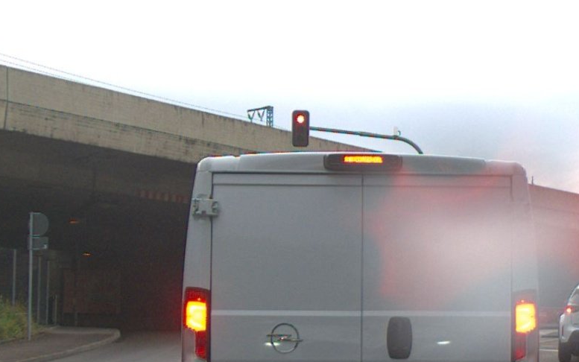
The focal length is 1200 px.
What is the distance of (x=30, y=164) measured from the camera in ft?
129

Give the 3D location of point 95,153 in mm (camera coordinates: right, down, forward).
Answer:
(-6227, -820, 39812)

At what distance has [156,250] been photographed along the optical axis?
68.5 meters

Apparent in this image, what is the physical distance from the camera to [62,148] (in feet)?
128

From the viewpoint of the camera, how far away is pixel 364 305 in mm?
6621

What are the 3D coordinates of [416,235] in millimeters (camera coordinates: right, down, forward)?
(704, 285, 6644)

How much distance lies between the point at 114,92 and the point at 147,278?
3643 centimetres

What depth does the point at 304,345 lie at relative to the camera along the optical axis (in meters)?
6.62

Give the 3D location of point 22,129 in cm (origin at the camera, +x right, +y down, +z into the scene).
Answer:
(-774, -140, 3613)

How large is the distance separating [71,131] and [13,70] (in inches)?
99.9

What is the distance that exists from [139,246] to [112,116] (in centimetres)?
2829

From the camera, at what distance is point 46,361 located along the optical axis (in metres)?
25.3

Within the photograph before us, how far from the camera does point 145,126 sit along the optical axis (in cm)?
3952

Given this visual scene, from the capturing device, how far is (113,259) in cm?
7444

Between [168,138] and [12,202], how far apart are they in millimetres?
9269

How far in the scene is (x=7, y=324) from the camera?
30.0 m

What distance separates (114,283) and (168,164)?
33.8 metres
